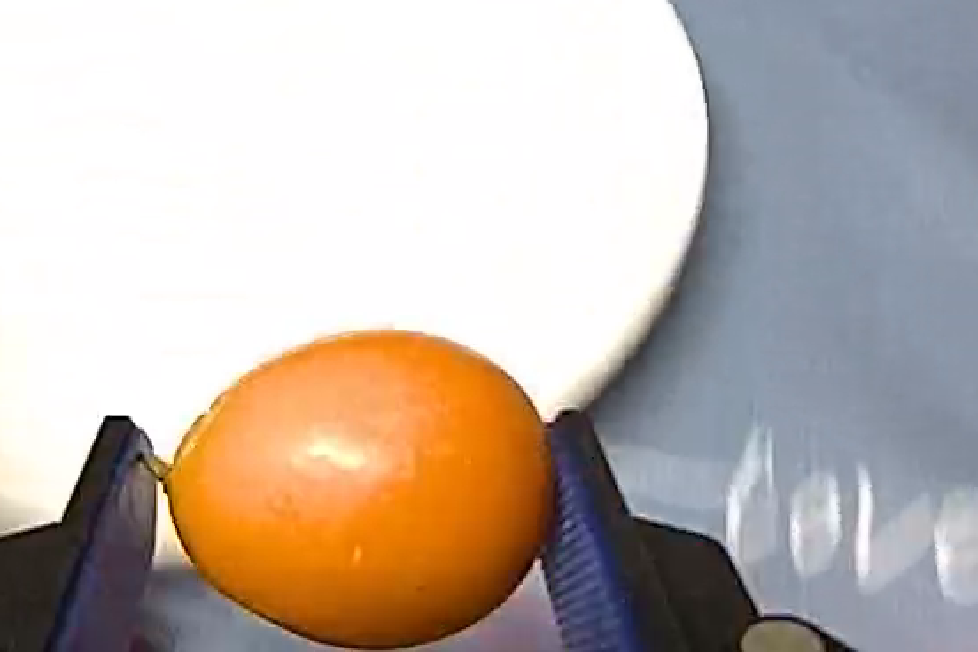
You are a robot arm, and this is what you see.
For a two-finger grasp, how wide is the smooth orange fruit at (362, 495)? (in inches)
1.5 in

